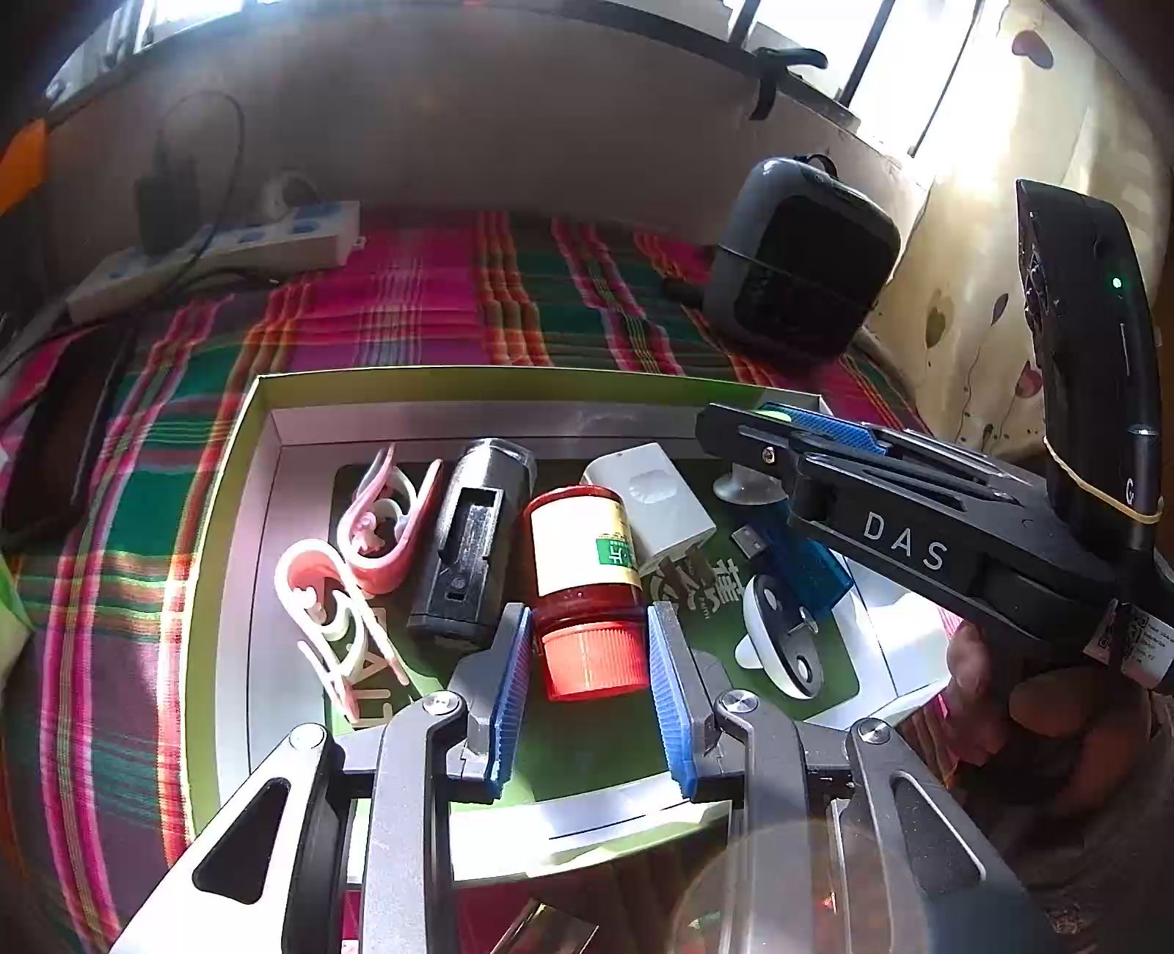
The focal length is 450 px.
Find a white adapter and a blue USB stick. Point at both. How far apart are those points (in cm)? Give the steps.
White adapter: pixel (654, 500), depth ≈ 14.7 cm
Blue USB stick: pixel (800, 558), depth ≈ 15.9 cm
Difference in the image plane ≈ 6.4 cm
Depth difference = 15.9 − 14.7 = 1.2 cm
Distance = √(difference in the image plane² + depth difference²) = √(6.4² + 1.2²) = 6.5 cm
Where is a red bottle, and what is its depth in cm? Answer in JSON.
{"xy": [580, 558], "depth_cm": 11.3}
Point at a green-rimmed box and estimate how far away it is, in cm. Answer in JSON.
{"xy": [243, 470], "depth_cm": 11.0}
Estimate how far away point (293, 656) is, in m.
0.105
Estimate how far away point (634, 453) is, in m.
0.156
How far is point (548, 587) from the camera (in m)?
0.111
